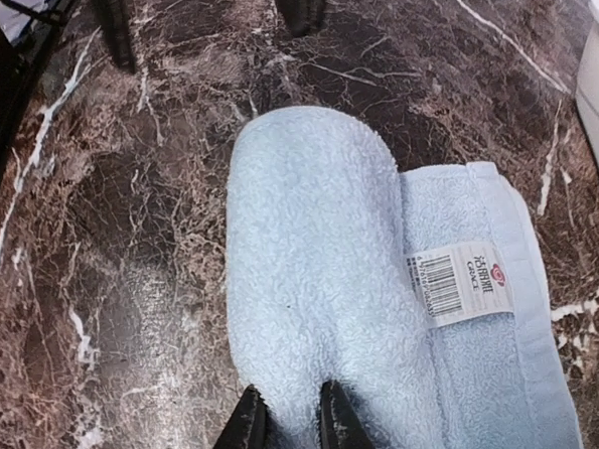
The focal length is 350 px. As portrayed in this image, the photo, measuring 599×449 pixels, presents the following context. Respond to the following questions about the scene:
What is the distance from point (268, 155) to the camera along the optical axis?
0.103 meters

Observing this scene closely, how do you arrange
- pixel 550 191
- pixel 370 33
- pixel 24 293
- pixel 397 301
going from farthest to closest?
pixel 370 33
pixel 550 191
pixel 24 293
pixel 397 301

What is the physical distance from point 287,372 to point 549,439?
11.7cm

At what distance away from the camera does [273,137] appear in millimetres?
106

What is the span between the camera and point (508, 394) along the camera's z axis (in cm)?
10.9

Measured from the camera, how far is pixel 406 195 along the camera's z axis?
0.145 metres

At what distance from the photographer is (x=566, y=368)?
11.8cm

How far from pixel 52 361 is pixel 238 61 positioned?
0.205 meters

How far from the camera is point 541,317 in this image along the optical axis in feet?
0.404

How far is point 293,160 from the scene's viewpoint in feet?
0.338

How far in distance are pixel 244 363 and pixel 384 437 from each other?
0.140ft

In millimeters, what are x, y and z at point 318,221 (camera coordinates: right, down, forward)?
(5, -1, 97)

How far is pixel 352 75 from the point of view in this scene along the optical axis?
0.651 ft

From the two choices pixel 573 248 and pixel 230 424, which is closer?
pixel 230 424

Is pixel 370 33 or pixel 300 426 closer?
pixel 300 426

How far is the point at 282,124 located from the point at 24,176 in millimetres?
185

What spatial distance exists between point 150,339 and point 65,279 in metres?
0.059

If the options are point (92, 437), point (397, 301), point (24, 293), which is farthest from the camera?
point (24, 293)

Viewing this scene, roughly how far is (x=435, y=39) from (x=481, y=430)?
0.247 m

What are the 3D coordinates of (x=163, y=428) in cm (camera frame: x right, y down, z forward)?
(-5.4, 8.2, 11.5)

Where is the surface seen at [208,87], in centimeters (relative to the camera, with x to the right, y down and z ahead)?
(-5.6, -8.5, 19.7)

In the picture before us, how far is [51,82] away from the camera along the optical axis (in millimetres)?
216

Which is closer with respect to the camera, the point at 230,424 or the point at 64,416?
the point at 230,424
